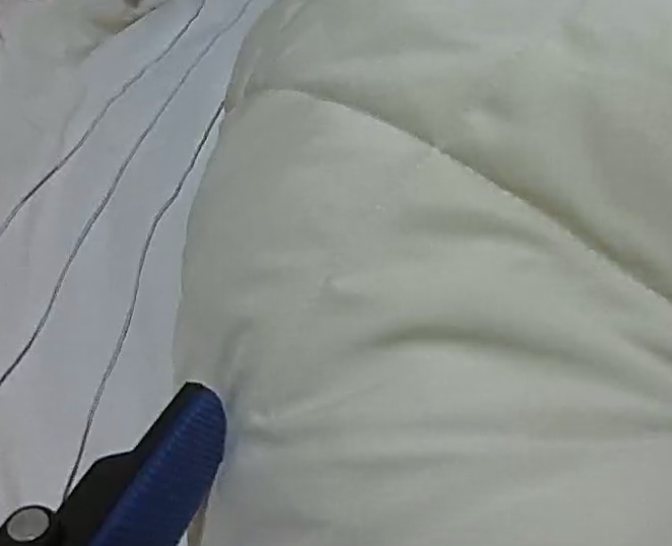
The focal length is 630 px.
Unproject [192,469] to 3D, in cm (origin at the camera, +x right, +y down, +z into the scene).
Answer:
(-2.5, 3.3, 10.1)

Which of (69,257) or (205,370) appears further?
(69,257)

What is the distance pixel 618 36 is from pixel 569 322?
2.58 inches

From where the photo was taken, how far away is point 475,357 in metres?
0.10

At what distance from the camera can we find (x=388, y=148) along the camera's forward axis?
4.82 inches

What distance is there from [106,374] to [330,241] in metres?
0.16

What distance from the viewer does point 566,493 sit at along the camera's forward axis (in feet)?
0.28

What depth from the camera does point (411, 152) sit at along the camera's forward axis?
12.0 cm

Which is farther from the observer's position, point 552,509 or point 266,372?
point 266,372

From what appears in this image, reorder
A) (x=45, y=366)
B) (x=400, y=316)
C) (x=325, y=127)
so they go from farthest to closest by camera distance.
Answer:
(x=45, y=366) → (x=325, y=127) → (x=400, y=316)

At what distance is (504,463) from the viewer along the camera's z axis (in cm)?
9.1

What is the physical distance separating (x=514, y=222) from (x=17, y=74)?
422 millimetres

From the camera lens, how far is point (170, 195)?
31.5 cm

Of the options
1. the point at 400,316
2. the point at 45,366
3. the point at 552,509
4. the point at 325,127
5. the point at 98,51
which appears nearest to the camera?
the point at 552,509

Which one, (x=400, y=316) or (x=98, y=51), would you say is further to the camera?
(x=98, y=51)

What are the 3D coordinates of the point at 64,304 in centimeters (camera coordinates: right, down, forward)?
(-12.8, 1.7, 27.4)

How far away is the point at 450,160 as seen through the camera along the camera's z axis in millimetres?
118

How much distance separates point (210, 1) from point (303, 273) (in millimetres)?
494

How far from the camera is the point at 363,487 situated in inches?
3.71

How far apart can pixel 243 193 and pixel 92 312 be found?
16.1 cm

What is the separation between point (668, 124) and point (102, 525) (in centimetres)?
12.2

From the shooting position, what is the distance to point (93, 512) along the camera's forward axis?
3.17 inches

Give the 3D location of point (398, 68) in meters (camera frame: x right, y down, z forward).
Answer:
(0.012, -0.044, 0.128)
